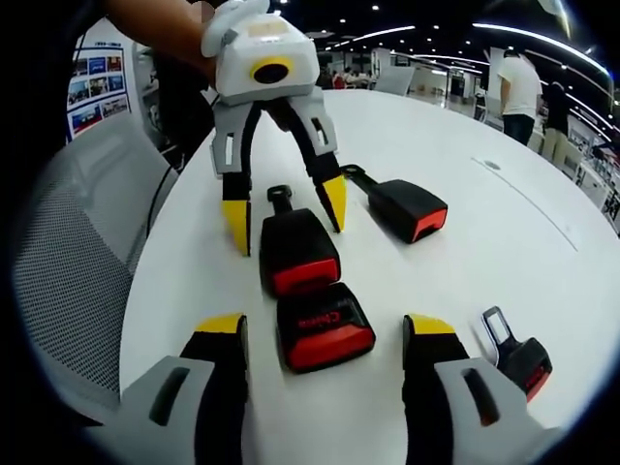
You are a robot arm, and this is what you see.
Prompt: Looking at this photo, what's the depth of point 300,125?
Response: 159 millimeters

Prompt: Let me know the depth of point 415,166.
Response: 312 millimeters

Prompt: please estimate depth for point 474,214
Response: 208 millimeters

Prompt: Figure out whether point 428,322 or point 366,192 is nearer the camera.
Response: point 428,322

Prompt: Give the depth of point 186,263 relative to the camera.
Response: 180 millimeters

Prompt: what is distance of point 254,330 to the camera
Response: 129 millimeters

Prompt: If you stretched a string from point 254,330 straight to point 186,263, how long would it be?
Response: 110 millimeters

